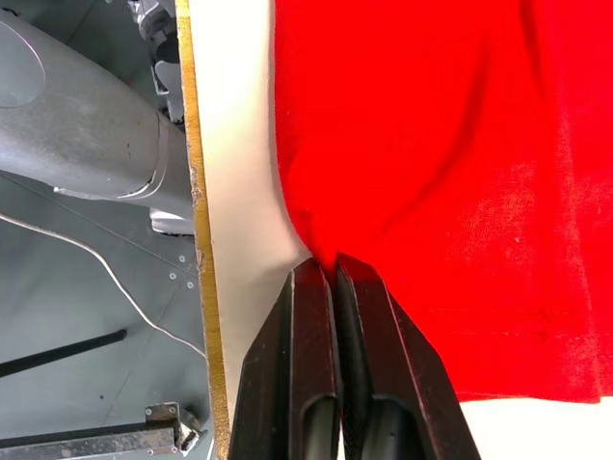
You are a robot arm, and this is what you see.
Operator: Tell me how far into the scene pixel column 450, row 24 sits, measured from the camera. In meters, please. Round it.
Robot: 0.11 metres.
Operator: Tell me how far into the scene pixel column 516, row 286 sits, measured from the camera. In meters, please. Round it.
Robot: 0.10 metres.
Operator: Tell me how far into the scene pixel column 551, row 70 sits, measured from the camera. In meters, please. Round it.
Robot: 0.11 metres.
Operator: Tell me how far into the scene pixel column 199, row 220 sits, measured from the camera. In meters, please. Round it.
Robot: 0.10 metres.
